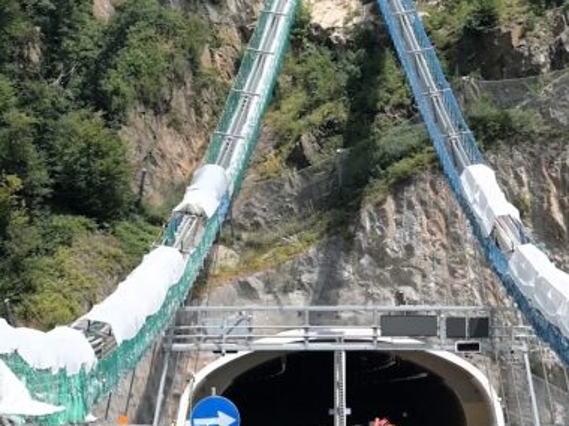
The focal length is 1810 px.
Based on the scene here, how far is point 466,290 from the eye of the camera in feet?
257

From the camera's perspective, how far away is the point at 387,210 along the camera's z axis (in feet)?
261

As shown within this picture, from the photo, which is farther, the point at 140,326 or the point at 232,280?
the point at 232,280

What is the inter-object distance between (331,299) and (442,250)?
17.4 ft

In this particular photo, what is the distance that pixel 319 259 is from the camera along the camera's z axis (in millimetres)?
79707

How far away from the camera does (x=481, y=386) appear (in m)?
72.8

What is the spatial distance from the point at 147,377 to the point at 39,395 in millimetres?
21777

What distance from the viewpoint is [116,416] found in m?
70.4

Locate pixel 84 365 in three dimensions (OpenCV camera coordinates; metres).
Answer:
(-6.24, 4.76, 56.26)

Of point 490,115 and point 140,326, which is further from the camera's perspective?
point 490,115

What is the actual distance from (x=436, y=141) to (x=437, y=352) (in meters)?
9.12

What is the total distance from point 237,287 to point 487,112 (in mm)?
13481

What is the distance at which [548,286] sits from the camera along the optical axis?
6400 cm

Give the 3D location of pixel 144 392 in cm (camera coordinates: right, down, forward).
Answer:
(-569, 730, 7337)

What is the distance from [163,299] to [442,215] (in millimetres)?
16174

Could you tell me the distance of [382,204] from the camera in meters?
79.7

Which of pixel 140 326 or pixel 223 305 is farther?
pixel 223 305

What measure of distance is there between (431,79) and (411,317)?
11949mm

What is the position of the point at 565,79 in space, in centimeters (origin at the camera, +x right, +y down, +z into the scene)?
(1230, -584, 7933)

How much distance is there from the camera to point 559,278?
6463 centimetres

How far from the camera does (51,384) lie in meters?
52.5
